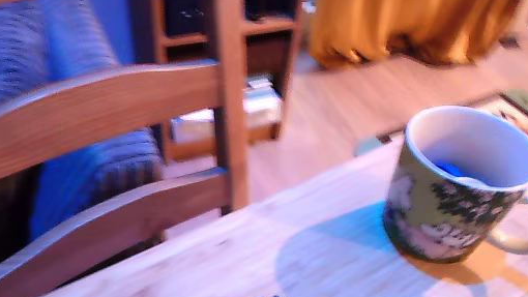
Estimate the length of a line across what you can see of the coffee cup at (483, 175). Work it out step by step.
Physical size: about 10.1 cm
Edge pixels: (459, 260), (500, 116)
Size in the image = sqrt((500 - 459)^2 + (260 - 116)^2) = 150 px
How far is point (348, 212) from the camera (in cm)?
36.1
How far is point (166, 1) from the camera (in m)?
1.07
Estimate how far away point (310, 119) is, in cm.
164.2
